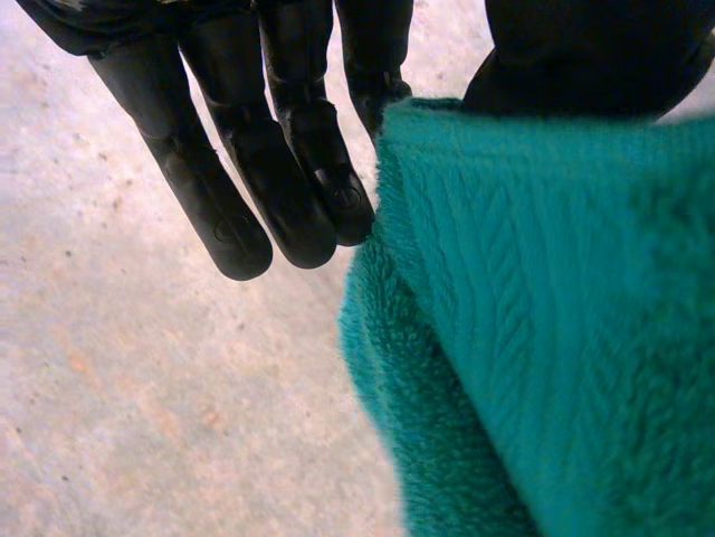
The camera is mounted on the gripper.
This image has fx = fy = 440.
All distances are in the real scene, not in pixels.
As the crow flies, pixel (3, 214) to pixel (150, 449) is 422 mm.
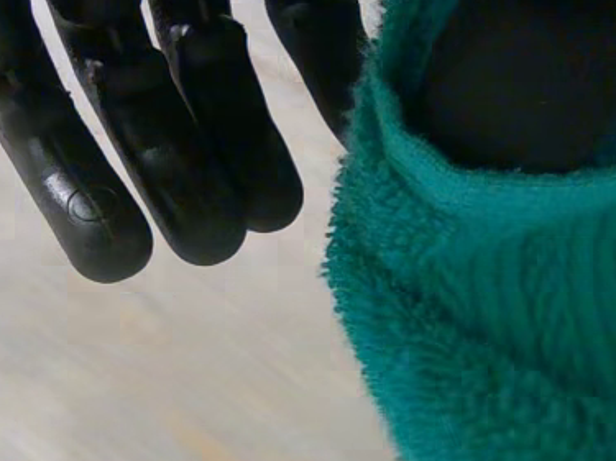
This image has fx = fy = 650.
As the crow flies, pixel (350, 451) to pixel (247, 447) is 90 mm.
